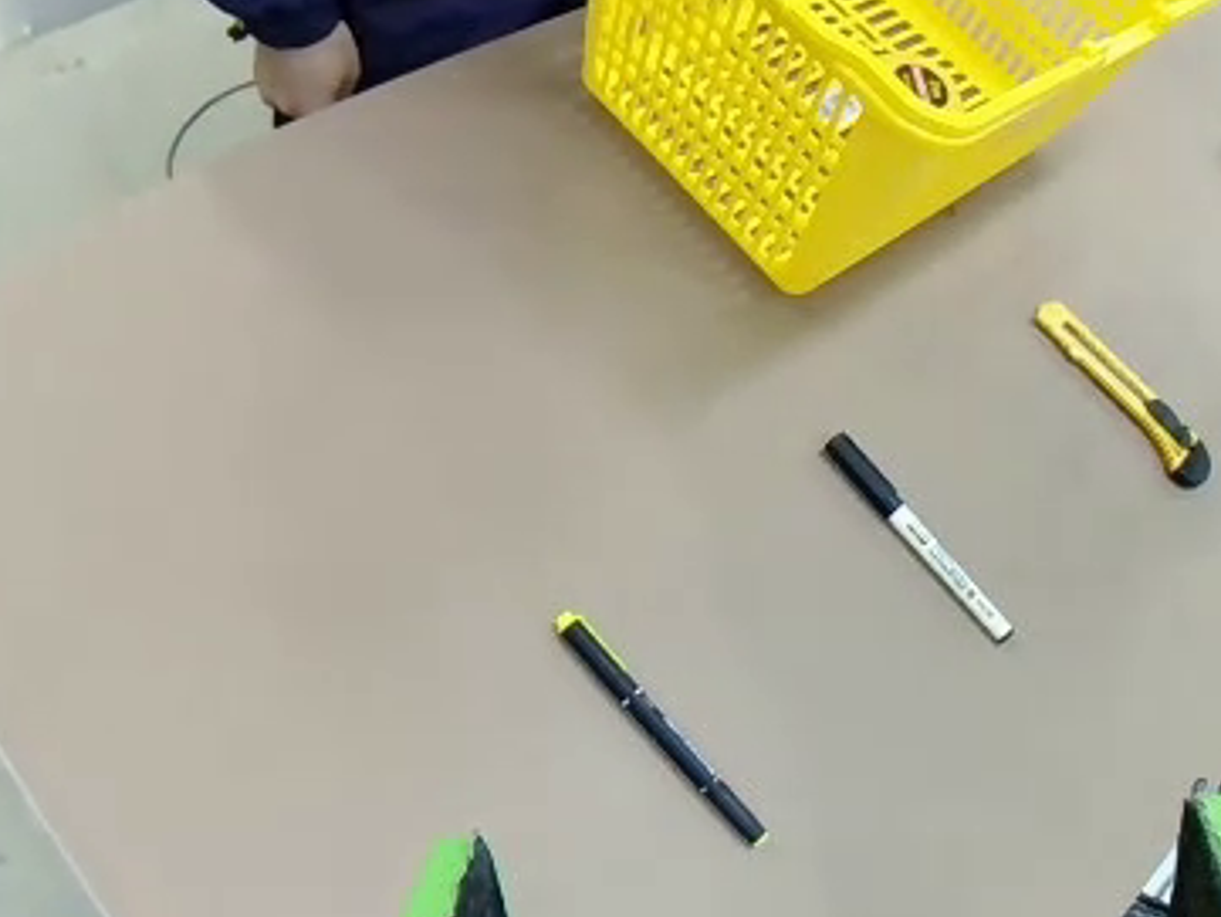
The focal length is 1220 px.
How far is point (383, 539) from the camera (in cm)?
53.3
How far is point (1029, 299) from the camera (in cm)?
74.4
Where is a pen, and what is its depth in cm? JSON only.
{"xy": [657, 729], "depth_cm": 53.0}
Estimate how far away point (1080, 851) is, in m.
0.578
